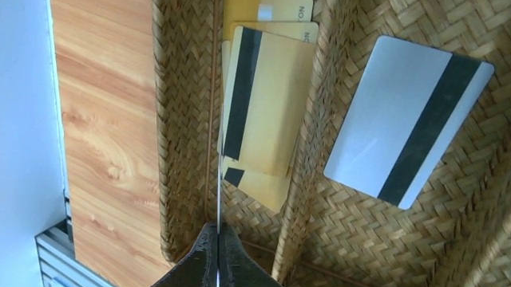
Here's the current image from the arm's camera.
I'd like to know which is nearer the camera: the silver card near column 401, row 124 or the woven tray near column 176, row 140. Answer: The silver card, it seems.
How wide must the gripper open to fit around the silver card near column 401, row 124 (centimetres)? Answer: Approximately 5.5 cm.
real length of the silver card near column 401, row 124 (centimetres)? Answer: Roughly 8.5 cm.
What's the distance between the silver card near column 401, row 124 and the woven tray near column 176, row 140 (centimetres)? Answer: roughly 12.9 cm
